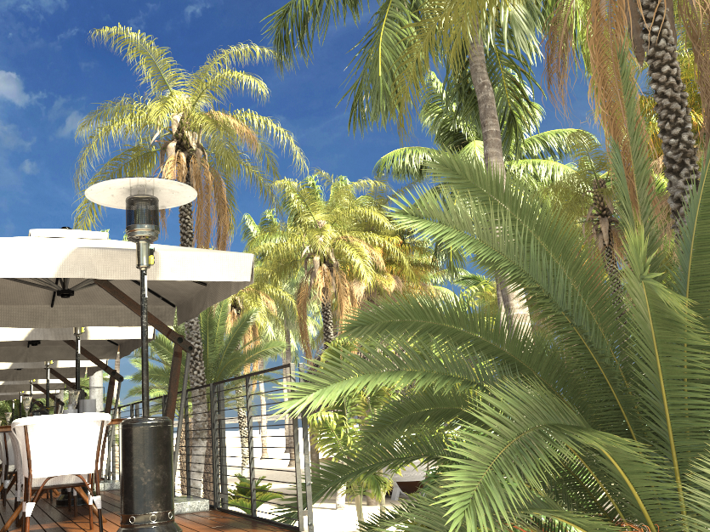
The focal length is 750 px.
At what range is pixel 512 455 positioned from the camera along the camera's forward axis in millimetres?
3325

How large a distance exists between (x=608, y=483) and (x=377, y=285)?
1847cm

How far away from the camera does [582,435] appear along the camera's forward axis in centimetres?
355

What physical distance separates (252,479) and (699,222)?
10.8 ft

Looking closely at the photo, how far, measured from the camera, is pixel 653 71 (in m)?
7.56

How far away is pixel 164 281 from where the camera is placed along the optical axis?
6.81 metres

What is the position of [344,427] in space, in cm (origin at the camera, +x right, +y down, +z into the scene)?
(-19, 295, 1375)

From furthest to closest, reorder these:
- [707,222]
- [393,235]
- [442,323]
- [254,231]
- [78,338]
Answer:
[254,231]
[393,235]
[78,338]
[442,323]
[707,222]

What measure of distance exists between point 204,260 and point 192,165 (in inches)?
609

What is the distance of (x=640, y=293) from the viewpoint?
389 centimetres

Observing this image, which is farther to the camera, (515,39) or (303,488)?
(515,39)

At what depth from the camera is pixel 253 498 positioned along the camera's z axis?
518 centimetres

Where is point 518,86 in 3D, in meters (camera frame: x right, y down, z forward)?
(3.29, -3.63, 15.30)

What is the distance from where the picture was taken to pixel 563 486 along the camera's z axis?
516cm

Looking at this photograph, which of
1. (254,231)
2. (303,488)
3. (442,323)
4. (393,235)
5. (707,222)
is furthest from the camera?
(254,231)

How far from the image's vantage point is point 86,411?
5774mm

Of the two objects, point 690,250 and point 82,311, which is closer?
point 690,250

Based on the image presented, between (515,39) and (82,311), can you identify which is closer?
(82,311)

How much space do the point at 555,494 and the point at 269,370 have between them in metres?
2.07

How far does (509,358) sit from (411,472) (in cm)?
1863

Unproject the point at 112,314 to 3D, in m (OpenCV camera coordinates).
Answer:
(-2.37, 0.47, 7.33)

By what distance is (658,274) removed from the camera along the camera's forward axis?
2887mm

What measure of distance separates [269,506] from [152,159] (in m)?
10.8
